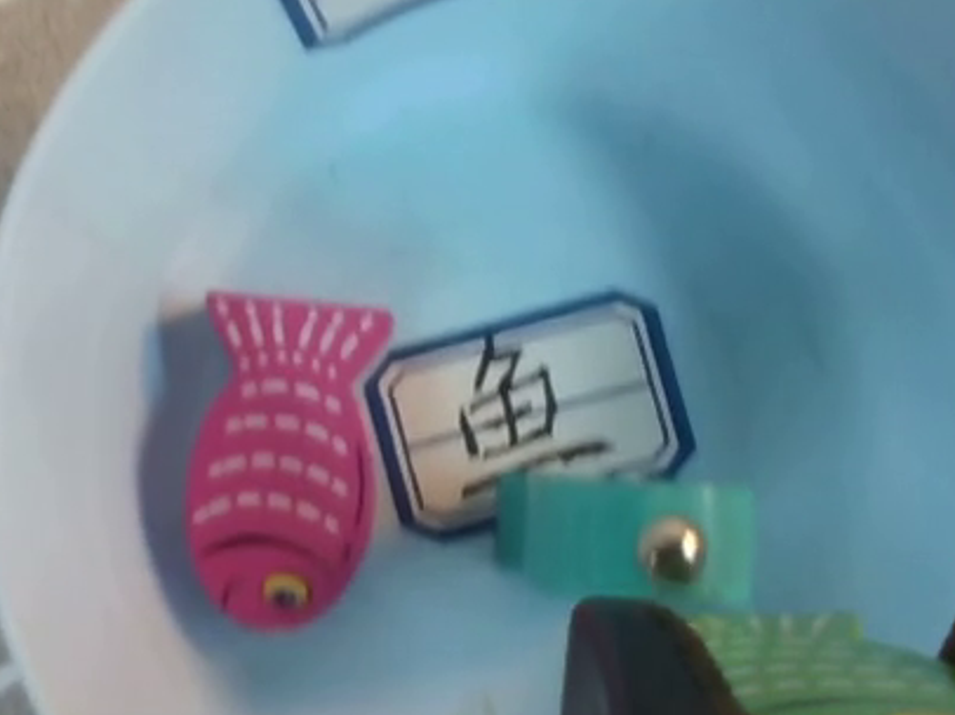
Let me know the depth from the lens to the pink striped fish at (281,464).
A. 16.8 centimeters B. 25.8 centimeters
A
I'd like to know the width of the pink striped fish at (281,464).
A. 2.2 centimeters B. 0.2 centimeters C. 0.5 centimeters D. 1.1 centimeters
A
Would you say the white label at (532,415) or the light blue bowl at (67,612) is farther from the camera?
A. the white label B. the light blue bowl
A
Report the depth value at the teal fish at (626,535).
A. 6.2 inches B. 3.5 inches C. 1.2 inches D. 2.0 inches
A
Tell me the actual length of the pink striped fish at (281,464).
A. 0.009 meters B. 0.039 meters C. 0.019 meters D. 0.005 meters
B
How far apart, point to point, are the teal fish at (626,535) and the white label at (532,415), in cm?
2.6 centimeters
